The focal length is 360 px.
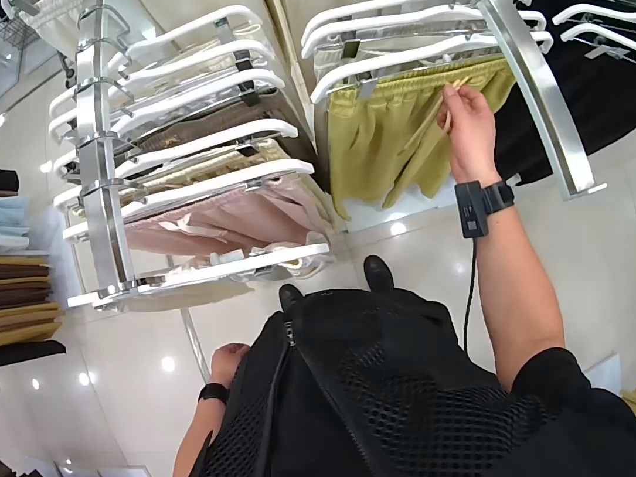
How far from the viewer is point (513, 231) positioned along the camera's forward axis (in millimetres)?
407

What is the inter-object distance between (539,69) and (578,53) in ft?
1.061

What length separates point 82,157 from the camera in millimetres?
279

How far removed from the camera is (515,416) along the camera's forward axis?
20.7 centimetres

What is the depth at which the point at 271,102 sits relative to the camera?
46.5 centimetres

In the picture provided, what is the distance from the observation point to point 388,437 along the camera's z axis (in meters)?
0.220

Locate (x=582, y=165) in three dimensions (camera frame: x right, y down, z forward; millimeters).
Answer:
(221, -60, 237)

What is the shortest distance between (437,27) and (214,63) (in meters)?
0.349

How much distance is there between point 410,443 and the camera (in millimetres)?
208

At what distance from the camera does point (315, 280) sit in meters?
1.528

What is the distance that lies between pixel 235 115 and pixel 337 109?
0.143 metres

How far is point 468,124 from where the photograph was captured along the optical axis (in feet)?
1.415

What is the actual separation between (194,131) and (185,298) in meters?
0.343

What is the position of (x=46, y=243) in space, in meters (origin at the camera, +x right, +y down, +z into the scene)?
(-1.377, 0.035, 1.444)

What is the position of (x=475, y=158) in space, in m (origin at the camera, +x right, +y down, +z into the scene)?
(0.205, -0.104, 0.430)

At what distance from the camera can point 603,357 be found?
1.310 m
